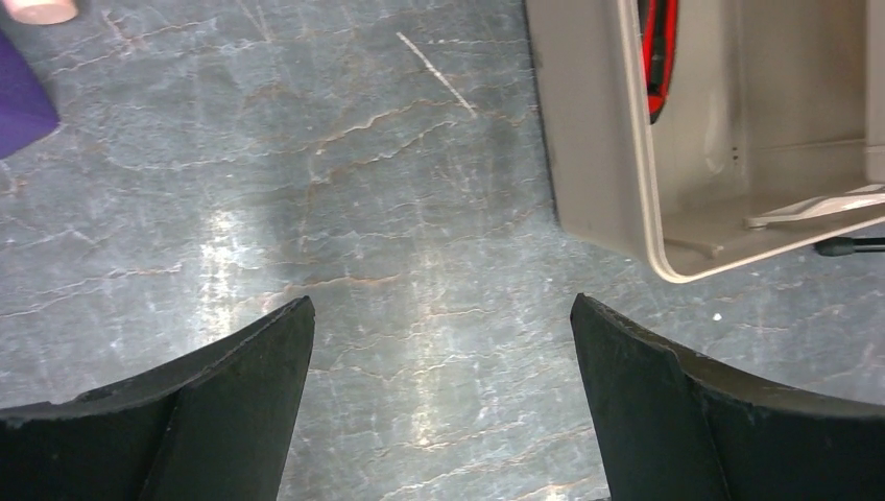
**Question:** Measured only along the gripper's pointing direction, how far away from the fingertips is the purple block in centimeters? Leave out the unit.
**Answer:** 9.7

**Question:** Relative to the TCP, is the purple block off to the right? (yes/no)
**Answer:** No.

